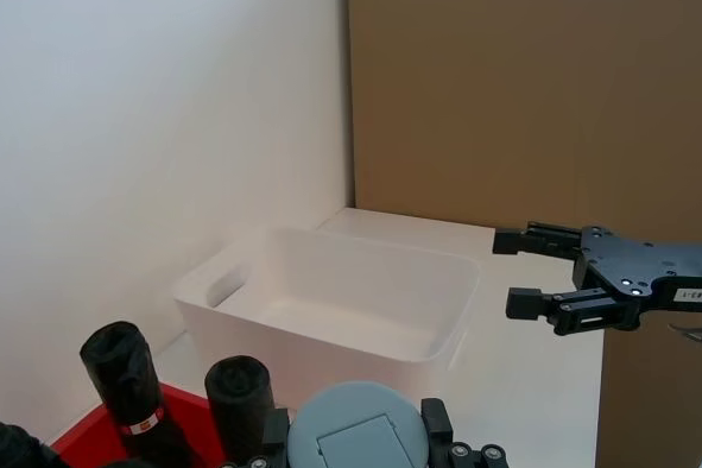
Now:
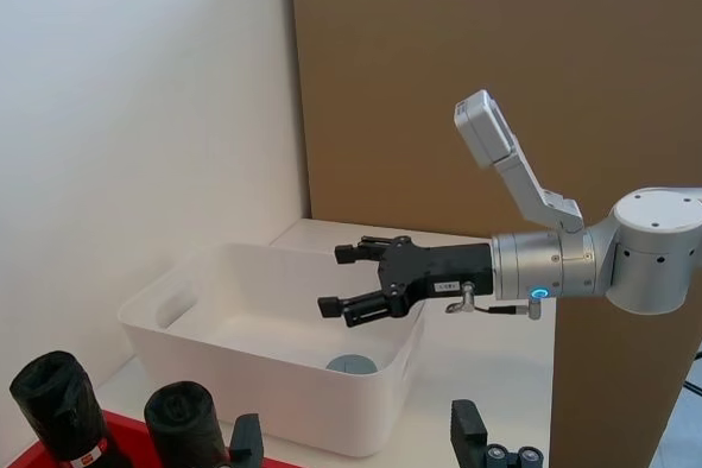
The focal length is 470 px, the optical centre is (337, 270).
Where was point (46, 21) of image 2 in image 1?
[119, 7]
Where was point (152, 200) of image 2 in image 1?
[207, 182]
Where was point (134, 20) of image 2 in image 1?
[198, 6]
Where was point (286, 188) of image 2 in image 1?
[333, 175]
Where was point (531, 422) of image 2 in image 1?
[577, 420]
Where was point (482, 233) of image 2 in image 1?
hidden
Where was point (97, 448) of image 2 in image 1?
[155, 415]
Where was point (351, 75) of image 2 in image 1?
[403, 64]
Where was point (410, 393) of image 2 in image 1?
[453, 384]
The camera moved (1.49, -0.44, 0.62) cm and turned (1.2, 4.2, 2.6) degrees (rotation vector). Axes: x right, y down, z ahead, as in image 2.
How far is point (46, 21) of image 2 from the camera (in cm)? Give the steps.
In image 1: (119, 7)
Lens distortion: small
With the camera's turn undone = (119, 7) rotated by (-1.2, -4.2, -2.6) degrees = (66, 21)
Parallax in x = 66 - 46 = 20 px
Pixels from centre = 66 - 337 = -271 px
Depth = (focal length × move right - pixels from centre × move ahead) / parallax = (470 × 1.49 - (-271) × 0.62) / 20 = (700.3 - (-168.02)) / 20 = 868.32 / 20 = 43.4 cm
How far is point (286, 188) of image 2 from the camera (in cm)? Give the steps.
In image 1: (333, 175)
Lens distortion: small
With the camera's turn undone = (333, 175) rotated by (-1.2, -4.2, -2.6) degrees = (294, 186)
Parallax in x = 294 - 286 = 8 px, too small to triangulate
Estimated depth ≈ 89.7 cm
